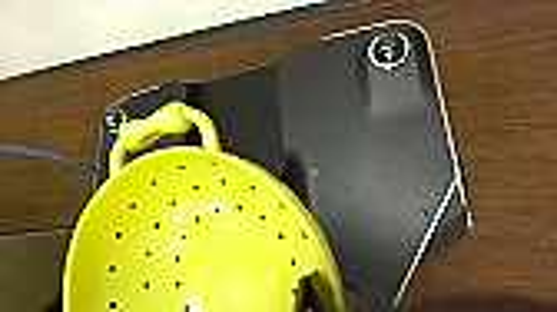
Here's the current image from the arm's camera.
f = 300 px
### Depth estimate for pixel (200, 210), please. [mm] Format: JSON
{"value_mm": 157}

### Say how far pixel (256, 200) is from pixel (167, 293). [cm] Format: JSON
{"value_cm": 6.6}

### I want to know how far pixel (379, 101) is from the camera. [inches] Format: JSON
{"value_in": 16.6}

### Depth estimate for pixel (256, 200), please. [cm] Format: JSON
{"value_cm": 14.9}

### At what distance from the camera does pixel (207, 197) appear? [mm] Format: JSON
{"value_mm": 156}

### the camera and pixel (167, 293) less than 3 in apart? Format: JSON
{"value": false}

